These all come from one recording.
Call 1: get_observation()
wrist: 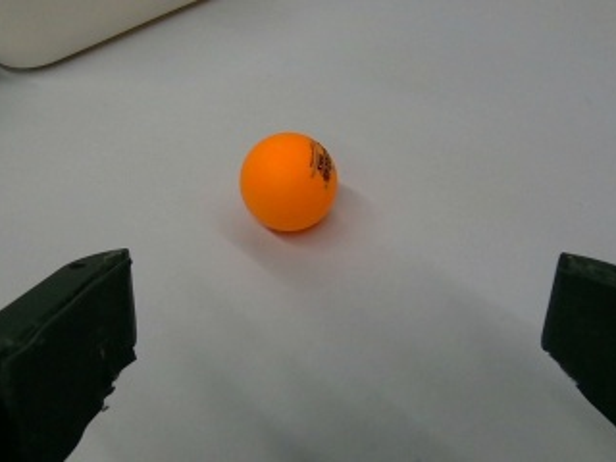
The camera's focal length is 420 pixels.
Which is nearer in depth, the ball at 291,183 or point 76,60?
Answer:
the ball at 291,183
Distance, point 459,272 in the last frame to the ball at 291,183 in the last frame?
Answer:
73 millimetres
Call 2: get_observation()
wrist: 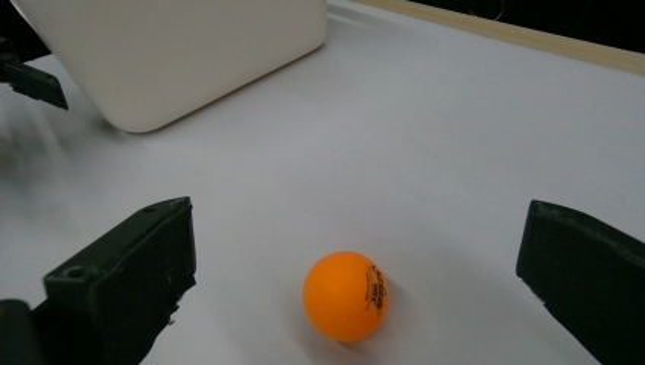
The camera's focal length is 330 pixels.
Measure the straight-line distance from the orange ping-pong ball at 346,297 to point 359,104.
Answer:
195 millimetres
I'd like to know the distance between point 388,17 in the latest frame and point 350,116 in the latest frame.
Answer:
217 millimetres
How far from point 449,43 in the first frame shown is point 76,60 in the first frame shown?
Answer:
263 millimetres
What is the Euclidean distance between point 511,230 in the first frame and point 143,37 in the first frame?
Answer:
294 millimetres
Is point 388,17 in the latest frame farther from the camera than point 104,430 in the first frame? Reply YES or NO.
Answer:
YES
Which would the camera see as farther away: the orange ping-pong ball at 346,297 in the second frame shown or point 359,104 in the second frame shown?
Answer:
point 359,104 in the second frame shown
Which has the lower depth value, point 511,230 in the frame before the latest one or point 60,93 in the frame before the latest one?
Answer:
point 511,230 in the frame before the latest one
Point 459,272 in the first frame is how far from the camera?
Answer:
163 millimetres
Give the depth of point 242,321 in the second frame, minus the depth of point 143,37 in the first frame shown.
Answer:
-145 millimetres
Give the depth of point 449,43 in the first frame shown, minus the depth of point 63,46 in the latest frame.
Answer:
58 millimetres
